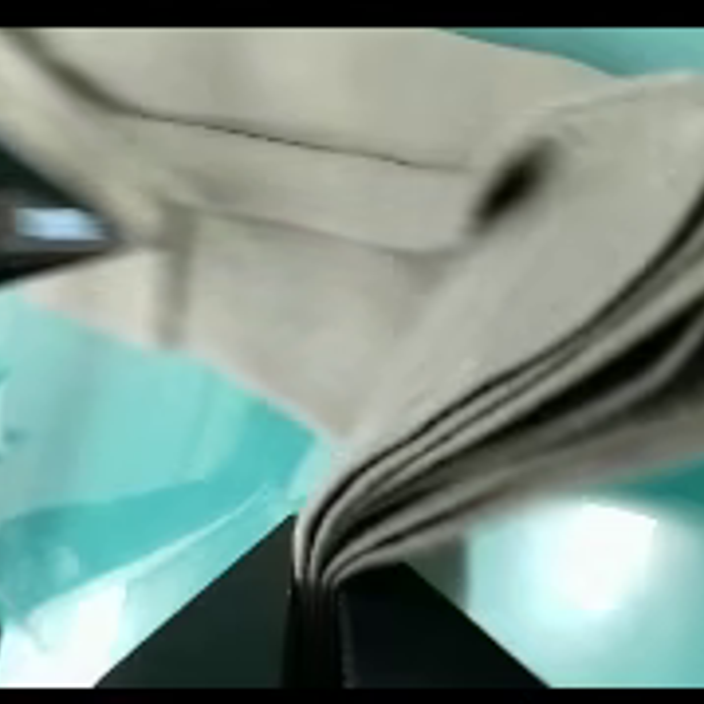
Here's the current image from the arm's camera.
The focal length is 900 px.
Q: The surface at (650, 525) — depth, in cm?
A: The camera is 31.6 cm from the surface at (650, 525).
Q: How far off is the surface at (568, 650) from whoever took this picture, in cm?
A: That's 33.6 cm.
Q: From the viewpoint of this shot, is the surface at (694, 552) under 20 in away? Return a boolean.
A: true
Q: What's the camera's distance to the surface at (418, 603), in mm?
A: Close to 128 mm.
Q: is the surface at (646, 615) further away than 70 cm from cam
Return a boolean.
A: false
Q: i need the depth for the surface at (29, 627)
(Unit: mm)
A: Close to 581 mm.
